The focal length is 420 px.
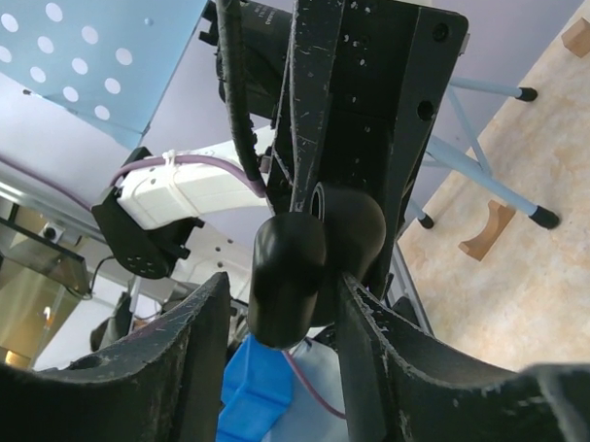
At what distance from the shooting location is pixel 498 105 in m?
0.672

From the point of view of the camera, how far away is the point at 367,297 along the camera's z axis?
0.114m

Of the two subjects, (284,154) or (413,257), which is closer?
(284,154)

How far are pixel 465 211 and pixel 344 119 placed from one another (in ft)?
1.622

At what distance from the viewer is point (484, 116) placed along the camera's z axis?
0.682m

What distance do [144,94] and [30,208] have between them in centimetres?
48.8

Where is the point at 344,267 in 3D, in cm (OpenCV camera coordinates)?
(1.7, 1.6, 14.3)

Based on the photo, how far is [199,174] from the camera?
37.7cm

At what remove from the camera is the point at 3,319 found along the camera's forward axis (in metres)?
4.022

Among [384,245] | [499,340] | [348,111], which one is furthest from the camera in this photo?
[499,340]

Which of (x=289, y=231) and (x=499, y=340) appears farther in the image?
(x=499, y=340)

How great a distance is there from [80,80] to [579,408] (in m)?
0.589

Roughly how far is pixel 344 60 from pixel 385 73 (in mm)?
19

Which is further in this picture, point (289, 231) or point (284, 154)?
point (284, 154)

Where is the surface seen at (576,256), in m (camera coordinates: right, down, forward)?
(0.281, 0.036, 0.415)

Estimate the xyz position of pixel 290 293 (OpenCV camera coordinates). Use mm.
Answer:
(-1, 23, 133)

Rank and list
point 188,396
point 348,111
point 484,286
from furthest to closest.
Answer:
1. point 484,286
2. point 348,111
3. point 188,396

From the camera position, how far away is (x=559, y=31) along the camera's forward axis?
63.0 cm

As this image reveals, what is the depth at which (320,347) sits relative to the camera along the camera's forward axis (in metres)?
0.851

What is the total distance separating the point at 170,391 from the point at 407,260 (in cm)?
68.2

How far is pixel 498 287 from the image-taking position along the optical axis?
0.495 meters

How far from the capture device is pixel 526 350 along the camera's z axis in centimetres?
41.8

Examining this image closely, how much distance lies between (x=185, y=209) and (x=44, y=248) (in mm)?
483
